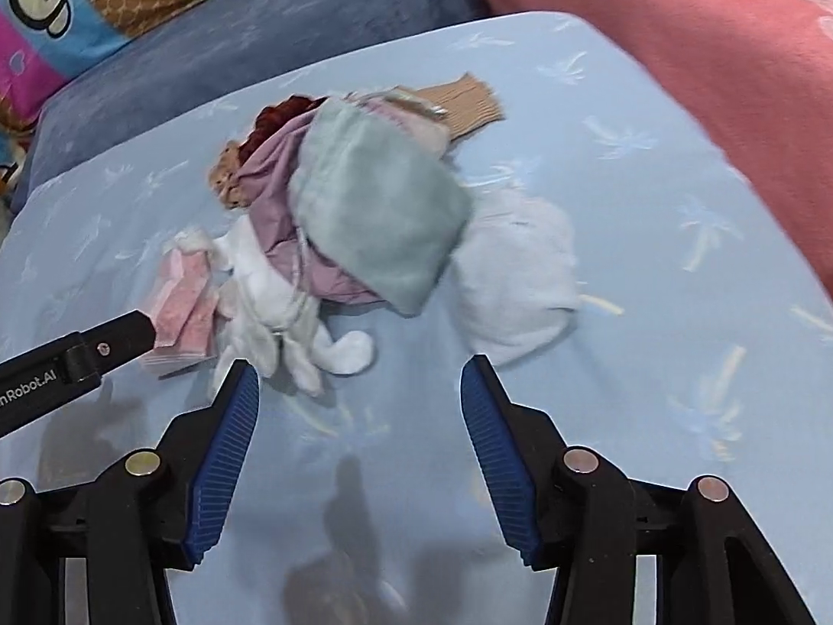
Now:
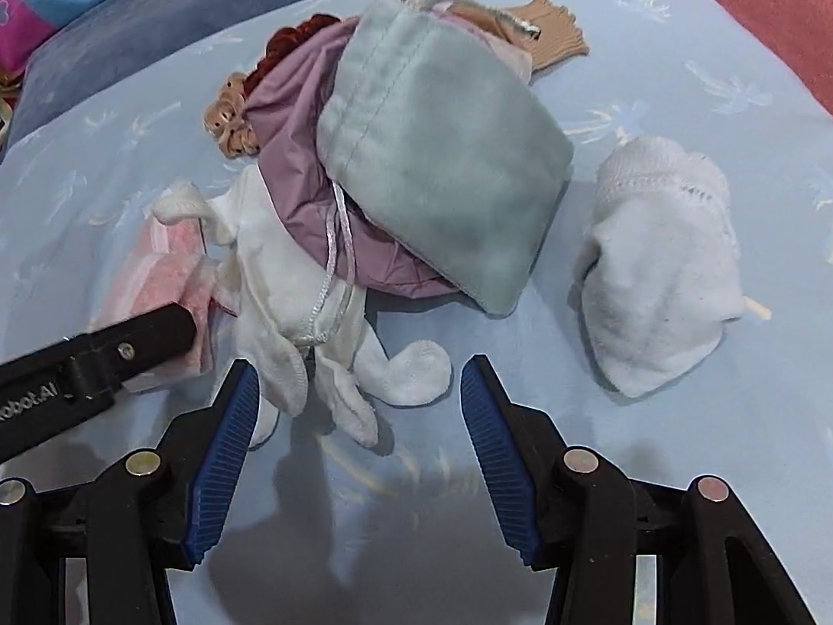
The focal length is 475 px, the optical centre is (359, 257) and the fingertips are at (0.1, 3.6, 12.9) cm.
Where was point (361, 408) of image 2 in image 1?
[312, 372]
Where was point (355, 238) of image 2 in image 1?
[311, 264]
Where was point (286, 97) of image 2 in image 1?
[267, 168]
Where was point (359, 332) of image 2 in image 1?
[313, 325]
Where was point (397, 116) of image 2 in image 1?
[338, 182]
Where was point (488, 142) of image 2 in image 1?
[400, 197]
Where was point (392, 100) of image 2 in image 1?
[335, 171]
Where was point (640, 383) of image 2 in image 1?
[495, 354]
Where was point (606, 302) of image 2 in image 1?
[463, 299]
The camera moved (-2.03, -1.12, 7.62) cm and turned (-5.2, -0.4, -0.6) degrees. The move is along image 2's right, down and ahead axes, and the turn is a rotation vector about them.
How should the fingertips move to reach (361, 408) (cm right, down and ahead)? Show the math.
Match in image 1: (312, 372)
Lens distortion: small
With the camera's turn undone = (312, 372) rotated by (5.2, 0.4, 0.6) degrees = (315, 327)
Disparity in y = 327 − 408 = -81 px
Pixels from centre = 327 − 257 = 70 px
Depth = (focal length × move down − pixels from centre × move ahead) ÷ disparity = (475 × (-1.12) − 70 × 7.62) ÷ (-81) = (-532 − 533.4) ÷ (-81) = -1065.4 ÷ (-81) = 13.2 cm
Right of the camera = (x − centre x) × depth ÷ focal length = (361 − 359) × 13.2 ÷ 475 = 0.1 cm
Down from the camera = (y − centre y) × depth ÷ focal length = (408 − 257) × 13.2 ÷ 475 = 4.2 cm
Offset = (right, down, depth) − fingertips = (0.1, 4.2, 13.2) − (0.1, 3.6, 12.9) = (0.0, 0.6, 0.3) cm
If I closed now, would that point be between the fingertips? yes
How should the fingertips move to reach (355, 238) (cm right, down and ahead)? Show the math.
Match in image 1: (311, 264)
Lens distortion: small
With the camera's turn undone = (311, 264) rotated by (5.2, 0.4, 0.6) degrees = (314, 220)
Disparity in x = 314 − 355 = -41 px
Pixels from centre = 314 − 359 = -45 px
Depth = (focal length × move right − pixels from centre × move ahead) ÷ disparity = (475 × (-2.03) − (-45) × 7.62) ÷ (-41) = (-964.25 − (-342.9)) ÷ (-41) = -621.35 ÷ (-41) = 15.2 cm
Right of the camera = (x − centre x) × depth ÷ focal length = (355 − 359) × 15.2 ÷ 475 = -0.1 cm
Down from the camera = (y − centre y) × depth ÷ focal length = (238 − 257) × 15.2 ÷ 475 = -0.6 cm
Offset = (right, down, depth) − fingertips = (-0.1, -0.6, 15.2) − (0.1, 3.6, 12.9) = (-0.2, -4.2, 2.3) cm
If I closed now, would that point be between the fingertips? no
